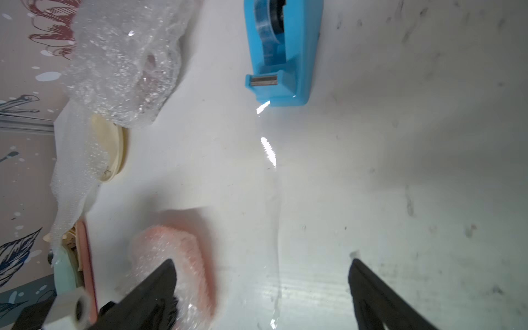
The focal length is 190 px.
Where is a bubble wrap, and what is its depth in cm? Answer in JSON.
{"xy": [121, 73], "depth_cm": 24.1}
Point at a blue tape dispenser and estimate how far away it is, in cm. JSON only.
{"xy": [283, 24], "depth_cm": 14.8}
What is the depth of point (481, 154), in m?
0.116
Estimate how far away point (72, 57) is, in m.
0.241
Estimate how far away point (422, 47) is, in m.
0.130
